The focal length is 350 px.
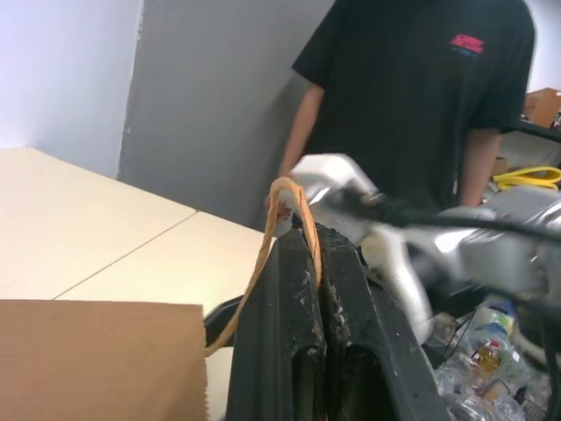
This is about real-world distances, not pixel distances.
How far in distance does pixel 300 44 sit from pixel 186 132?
37.7cm

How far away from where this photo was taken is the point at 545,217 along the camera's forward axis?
20.1cm

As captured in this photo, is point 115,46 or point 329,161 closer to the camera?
point 329,161

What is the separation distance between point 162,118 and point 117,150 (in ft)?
0.518

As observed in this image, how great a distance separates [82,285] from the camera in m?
0.376

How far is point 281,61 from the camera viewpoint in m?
0.882

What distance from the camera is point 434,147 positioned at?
0.845 metres

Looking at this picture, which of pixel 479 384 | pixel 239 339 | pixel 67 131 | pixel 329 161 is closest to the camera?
pixel 239 339

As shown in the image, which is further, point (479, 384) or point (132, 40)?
point (479, 384)

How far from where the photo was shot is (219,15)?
0.845m

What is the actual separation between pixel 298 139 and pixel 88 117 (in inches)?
20.51

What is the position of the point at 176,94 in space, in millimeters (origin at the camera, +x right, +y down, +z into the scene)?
(-272, -310, 904)

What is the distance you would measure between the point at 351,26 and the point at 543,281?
80.4 cm

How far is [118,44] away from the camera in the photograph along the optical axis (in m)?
0.813

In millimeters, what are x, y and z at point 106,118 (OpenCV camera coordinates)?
(-441, -237, 869)

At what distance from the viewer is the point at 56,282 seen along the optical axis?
36.7 cm

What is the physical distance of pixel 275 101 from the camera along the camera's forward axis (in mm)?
910
